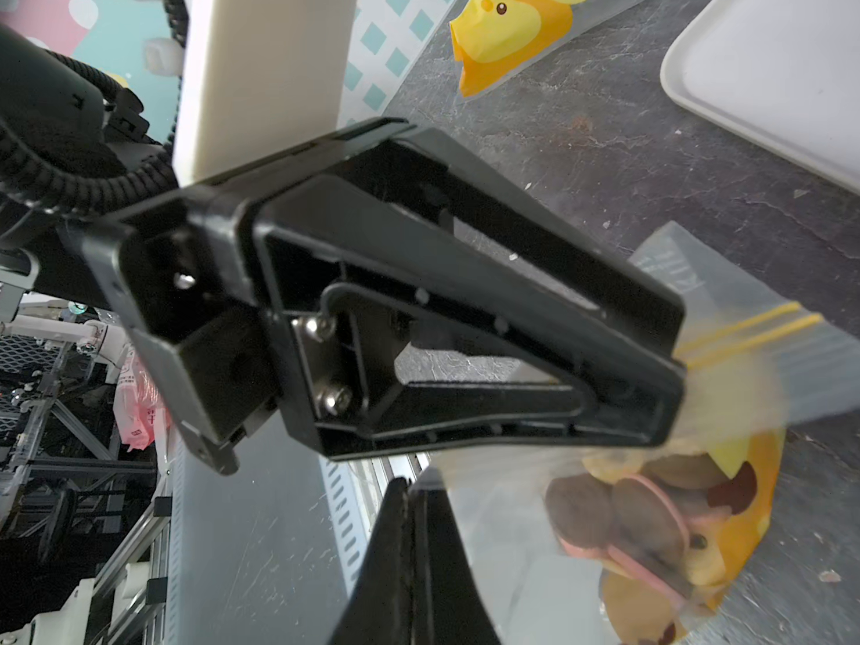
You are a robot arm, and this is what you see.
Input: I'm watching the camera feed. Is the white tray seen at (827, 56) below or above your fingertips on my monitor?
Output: Above
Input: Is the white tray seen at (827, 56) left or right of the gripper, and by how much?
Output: Right 225 millimetres
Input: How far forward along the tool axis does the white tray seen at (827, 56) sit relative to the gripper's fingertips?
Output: 180 millimetres
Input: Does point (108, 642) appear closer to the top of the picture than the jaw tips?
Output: No
